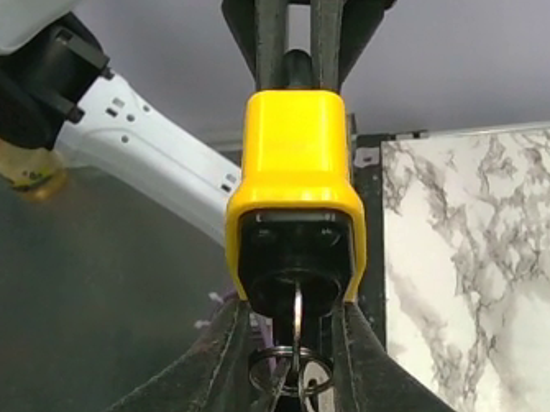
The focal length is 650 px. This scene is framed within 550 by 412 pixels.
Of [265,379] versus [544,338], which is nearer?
[265,379]

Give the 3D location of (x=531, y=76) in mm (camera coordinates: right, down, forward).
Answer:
(308, -156, 758)

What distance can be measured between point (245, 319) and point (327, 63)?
7.3 cm

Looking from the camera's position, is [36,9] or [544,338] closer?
[36,9]

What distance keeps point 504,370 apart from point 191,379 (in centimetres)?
54.5

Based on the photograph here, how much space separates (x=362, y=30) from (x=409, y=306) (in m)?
0.469

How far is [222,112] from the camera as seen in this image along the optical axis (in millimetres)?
837

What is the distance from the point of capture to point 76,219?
2.666ft

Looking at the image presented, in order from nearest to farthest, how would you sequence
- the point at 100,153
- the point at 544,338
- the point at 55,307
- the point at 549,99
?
the point at 100,153 < the point at 544,338 < the point at 55,307 < the point at 549,99

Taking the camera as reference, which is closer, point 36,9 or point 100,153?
point 36,9

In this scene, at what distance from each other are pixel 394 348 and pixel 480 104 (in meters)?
0.352

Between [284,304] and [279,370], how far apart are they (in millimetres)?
14

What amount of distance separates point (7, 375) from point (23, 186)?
0.814 feet

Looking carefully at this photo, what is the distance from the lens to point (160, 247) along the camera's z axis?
0.755 meters

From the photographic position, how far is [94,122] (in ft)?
1.609

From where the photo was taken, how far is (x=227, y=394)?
0.091m

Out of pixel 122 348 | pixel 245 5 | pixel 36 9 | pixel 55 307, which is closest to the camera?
pixel 245 5

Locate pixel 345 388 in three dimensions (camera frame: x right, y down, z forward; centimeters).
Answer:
(1.0, 2.6, 9.2)

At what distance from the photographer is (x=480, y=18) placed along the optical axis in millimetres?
704

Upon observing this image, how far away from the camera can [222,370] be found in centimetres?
9.9

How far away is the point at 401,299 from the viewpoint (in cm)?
64.7

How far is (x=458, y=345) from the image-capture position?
1.972 feet

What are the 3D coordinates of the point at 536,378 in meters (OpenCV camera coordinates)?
(0.238, 0.157, 0.565)
